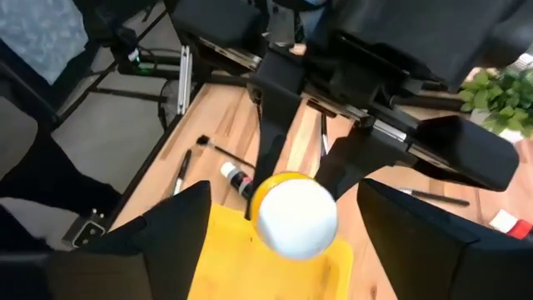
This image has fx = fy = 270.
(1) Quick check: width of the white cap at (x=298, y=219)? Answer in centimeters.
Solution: ~2.6 centimeters
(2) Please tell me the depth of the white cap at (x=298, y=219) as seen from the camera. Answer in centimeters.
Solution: ~8.8 centimeters
